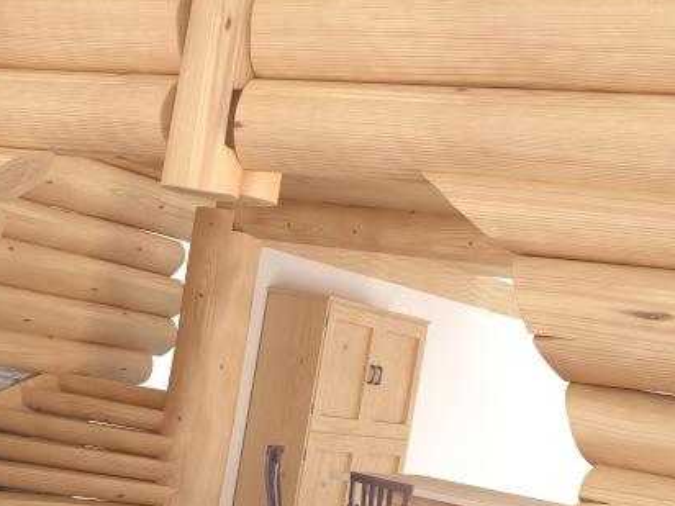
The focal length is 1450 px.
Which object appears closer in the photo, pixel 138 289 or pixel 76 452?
pixel 76 452

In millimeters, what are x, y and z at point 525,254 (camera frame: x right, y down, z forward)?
(819, 12, 6460)

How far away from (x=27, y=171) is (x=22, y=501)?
3.05 metres

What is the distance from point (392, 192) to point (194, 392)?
2.48 meters

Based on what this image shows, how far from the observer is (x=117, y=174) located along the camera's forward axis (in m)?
11.9

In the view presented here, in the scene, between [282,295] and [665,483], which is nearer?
[665,483]

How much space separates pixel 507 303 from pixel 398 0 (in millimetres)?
9517

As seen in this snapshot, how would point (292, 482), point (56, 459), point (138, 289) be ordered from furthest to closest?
1. point (138, 289)
2. point (292, 482)
3. point (56, 459)

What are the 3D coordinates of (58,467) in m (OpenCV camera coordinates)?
(-2.12, 1.62, 10.83)

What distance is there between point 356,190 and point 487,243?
0.99 metres

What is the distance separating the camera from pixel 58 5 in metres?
7.77

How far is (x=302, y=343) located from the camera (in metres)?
11.6

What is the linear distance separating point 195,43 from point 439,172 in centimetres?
144

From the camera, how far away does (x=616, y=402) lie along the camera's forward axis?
6.09 meters

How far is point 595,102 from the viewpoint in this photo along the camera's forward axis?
627 cm

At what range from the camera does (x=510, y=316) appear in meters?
16.1

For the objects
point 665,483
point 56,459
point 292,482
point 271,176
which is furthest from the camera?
point 292,482

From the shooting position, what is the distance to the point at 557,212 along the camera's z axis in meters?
6.25

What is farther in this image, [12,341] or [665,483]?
[12,341]

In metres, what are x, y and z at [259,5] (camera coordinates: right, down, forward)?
(-0.38, -1.19, 7.13)

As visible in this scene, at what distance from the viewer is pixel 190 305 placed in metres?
11.1

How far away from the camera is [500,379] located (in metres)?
16.1

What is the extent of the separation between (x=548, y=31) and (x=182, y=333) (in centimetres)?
542
